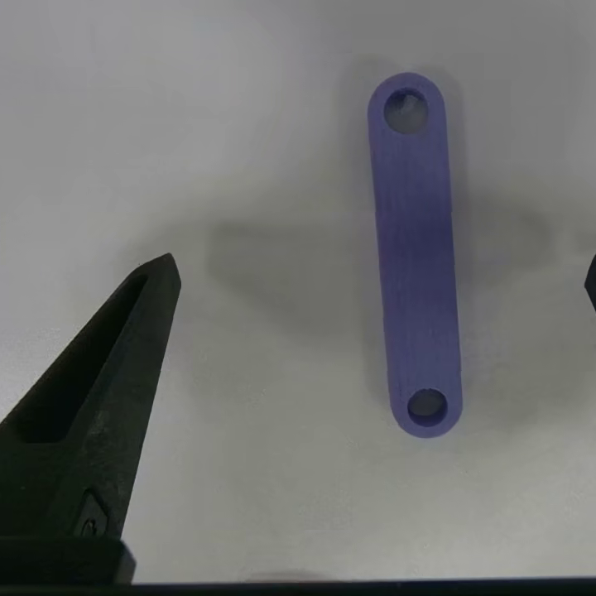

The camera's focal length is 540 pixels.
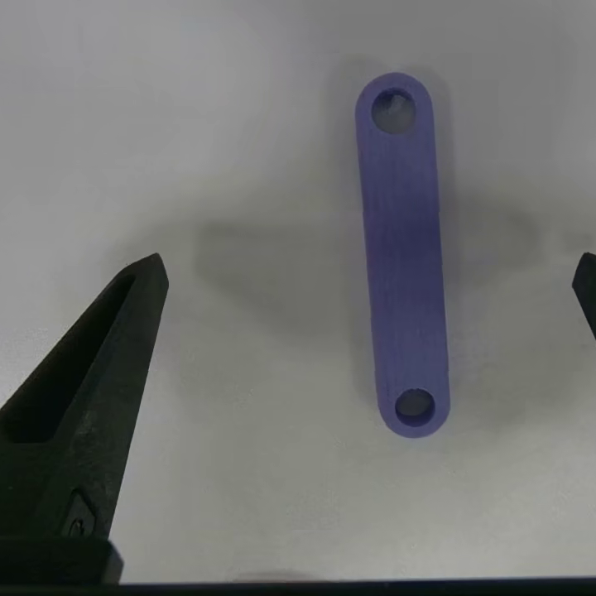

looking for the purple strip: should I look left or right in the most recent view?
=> right
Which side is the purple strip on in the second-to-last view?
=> right
